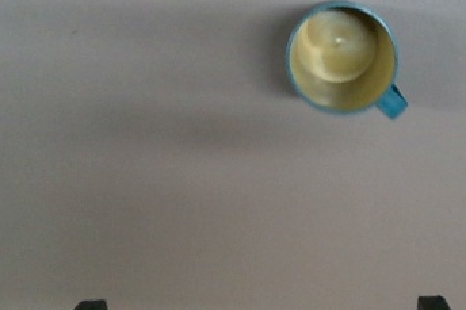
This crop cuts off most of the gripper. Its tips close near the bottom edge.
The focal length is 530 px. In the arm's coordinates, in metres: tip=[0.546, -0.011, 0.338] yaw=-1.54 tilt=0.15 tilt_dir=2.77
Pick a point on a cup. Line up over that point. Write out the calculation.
Cup: at (340, 54)
Spot straight below the gripper: (304, 97)
Offset right in the image ≈ 0.032 m
Offset up in the image ≈ 0.031 m
Image right, in the arm's axes = (cos(yaw), sin(yaw)) = (cos(-1.54), sin(-1.54)) = (0.031, -1.000)
Image up, in the arm's axes = (-sin(yaw), cos(yaw)) = (1.000, 0.031)
Move = offset right * image right + offset up * image up = 0.032 * (0.031, -1.000) + 0.031 * (1.000, 0.031) = (0.032, -0.031) m
Target = tip + move = (0.546, -0.011) + (0.032, -0.031) = (0.578, -0.042) m
Distance to move = sqrt(0.032^2 + (-0.031)^2) = 0.045 m
Lined up to begin with (within 0.02 m)? 0.045 >= 0.02, so no
